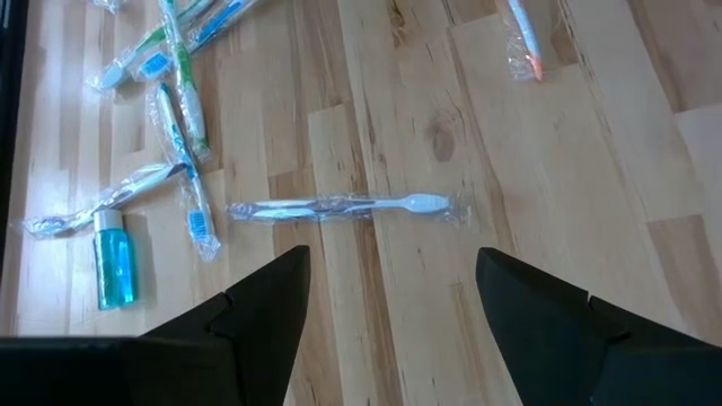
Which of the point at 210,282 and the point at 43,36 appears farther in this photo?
the point at 43,36

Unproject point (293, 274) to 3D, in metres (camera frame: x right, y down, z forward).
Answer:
(-0.017, 0.016, 0.089)

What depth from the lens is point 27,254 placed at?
1.254 ft

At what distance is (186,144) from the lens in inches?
13.78

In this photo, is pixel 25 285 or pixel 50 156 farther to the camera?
pixel 50 156

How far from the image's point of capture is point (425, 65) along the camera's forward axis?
30.7 cm

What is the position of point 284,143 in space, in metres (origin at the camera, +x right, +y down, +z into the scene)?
(-0.070, -0.056, 0.327)

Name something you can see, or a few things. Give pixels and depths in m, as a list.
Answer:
- wrapped toothbrush [337, 208]: 0.297 m

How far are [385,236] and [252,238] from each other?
11.7cm

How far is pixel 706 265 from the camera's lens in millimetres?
226

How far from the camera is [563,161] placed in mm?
262

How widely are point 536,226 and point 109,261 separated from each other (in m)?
0.36

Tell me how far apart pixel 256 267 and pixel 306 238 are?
0.165 ft

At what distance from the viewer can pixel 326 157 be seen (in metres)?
0.31

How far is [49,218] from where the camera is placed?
14.65 inches

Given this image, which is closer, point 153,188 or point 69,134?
point 153,188

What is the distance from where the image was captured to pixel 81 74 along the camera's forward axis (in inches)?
16.54
